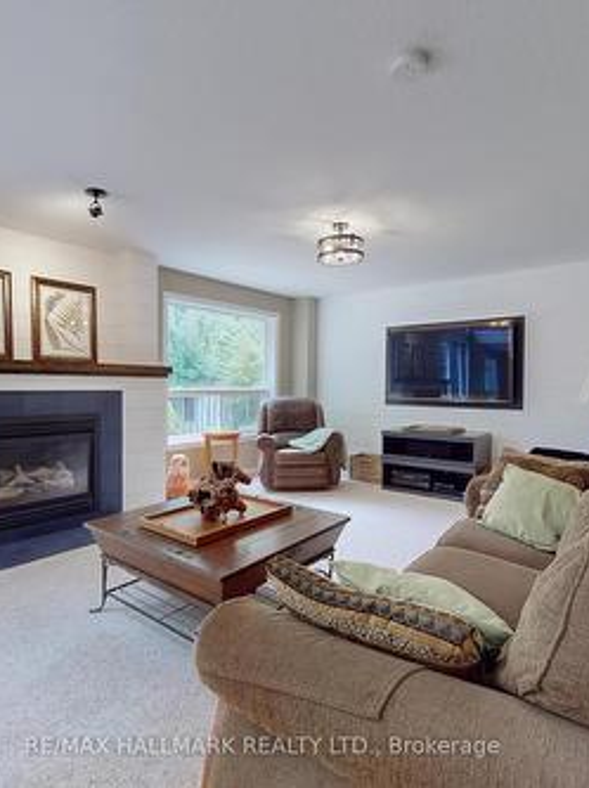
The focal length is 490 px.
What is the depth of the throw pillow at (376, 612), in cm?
86.1
